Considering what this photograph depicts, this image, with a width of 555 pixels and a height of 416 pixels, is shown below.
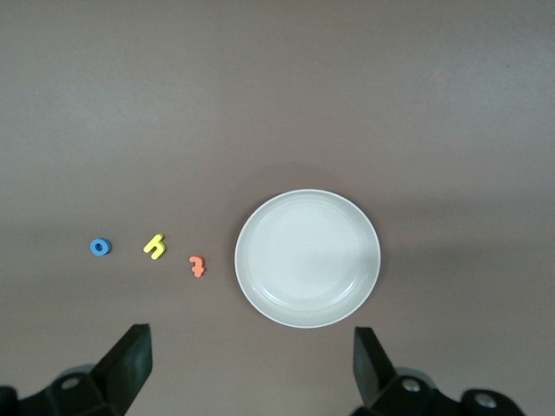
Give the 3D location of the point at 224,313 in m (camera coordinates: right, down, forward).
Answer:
(-0.078, 0.155, 0.508)

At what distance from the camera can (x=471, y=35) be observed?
0.436m

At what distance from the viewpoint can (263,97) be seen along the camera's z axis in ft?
1.484

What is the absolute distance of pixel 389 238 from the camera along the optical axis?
1.588ft

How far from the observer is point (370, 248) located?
1.555 feet

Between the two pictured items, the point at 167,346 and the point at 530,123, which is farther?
the point at 167,346

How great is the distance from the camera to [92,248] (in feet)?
1.585

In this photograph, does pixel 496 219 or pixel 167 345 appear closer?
pixel 496 219

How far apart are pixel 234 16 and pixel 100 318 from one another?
46.6 cm

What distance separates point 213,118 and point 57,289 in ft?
1.125

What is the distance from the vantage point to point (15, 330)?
517 mm

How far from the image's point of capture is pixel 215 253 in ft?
1.614

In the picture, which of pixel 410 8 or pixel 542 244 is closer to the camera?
pixel 410 8

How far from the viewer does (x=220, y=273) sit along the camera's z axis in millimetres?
497

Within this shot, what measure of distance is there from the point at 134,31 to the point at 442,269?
527 millimetres

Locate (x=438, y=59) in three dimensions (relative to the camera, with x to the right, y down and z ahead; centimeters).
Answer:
(20.8, -19.2, 44.1)

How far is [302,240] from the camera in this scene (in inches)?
19.05

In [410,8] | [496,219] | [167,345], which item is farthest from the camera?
[167,345]

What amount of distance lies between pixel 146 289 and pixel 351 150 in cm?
35.3

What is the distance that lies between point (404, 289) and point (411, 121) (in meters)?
0.237

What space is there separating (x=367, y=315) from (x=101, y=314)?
396 mm

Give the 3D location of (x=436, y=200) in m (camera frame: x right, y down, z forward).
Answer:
(0.219, -0.010, 0.474)

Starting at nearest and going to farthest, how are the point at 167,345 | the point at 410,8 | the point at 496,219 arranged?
the point at 410,8, the point at 496,219, the point at 167,345
